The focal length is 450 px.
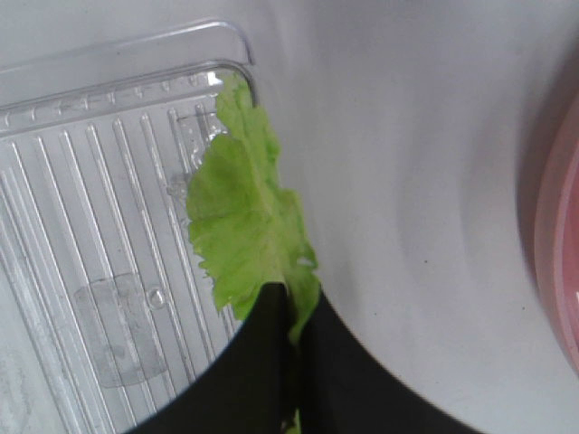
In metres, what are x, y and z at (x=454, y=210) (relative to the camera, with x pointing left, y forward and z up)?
(-0.069, 0.186, -0.006)

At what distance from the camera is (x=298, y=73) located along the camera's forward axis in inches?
6.89

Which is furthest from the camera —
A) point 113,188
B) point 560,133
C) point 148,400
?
point 148,400

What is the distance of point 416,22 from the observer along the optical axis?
170mm

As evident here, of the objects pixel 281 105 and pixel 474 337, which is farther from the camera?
pixel 474 337

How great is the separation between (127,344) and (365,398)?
6.51 inches

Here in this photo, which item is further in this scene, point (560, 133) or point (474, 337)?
point (474, 337)

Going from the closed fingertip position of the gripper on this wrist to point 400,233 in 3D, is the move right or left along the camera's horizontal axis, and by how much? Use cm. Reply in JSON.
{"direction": "right", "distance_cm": 4.8}

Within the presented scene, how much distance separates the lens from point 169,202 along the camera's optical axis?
0.190 m

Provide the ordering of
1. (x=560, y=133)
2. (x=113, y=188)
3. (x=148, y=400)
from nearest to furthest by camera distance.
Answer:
1. (x=560, y=133)
2. (x=113, y=188)
3. (x=148, y=400)

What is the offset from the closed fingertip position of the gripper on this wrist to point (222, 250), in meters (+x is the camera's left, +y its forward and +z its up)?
(0.027, 0.066, 0.010)

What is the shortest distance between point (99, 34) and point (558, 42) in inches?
6.89

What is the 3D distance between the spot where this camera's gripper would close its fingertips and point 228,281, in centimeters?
7.4

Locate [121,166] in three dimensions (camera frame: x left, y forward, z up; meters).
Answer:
(0.069, 0.187, 0.013)

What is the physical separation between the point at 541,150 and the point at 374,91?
7.0 centimetres

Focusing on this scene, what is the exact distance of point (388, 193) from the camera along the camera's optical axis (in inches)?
7.31

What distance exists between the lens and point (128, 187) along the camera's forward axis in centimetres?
18.9

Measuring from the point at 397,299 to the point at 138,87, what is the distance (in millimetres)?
140

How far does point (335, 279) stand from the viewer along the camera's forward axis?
0.639 ft

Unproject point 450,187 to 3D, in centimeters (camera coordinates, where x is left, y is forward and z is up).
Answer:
(-6.7, 18.4, 0.4)

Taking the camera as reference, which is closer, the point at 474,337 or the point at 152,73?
the point at 152,73

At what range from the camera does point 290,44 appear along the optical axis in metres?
0.173

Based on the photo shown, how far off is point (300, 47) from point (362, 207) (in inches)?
2.72

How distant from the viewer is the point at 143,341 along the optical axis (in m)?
0.204

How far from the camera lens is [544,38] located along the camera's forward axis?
170 millimetres

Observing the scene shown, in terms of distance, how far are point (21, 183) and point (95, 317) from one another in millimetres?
67

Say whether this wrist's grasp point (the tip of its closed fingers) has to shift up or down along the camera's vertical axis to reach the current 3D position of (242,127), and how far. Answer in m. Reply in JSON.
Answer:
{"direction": "up", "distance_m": 0.060}
